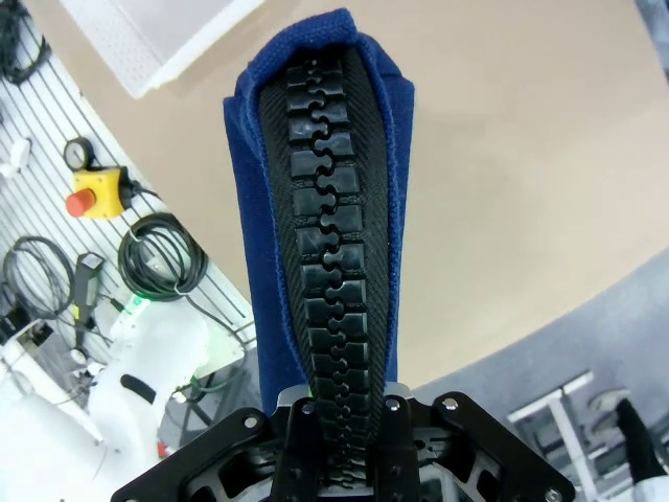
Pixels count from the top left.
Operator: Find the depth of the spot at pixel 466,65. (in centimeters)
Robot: 31.8 cm
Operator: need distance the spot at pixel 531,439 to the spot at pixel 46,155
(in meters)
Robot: 2.542 m
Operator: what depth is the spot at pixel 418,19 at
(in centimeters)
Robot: 30.2 cm
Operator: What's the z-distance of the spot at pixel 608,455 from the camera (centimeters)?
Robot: 203.8 cm
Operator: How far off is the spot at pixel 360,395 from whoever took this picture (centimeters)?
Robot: 8.5 cm
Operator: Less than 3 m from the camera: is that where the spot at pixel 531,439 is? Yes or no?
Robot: yes
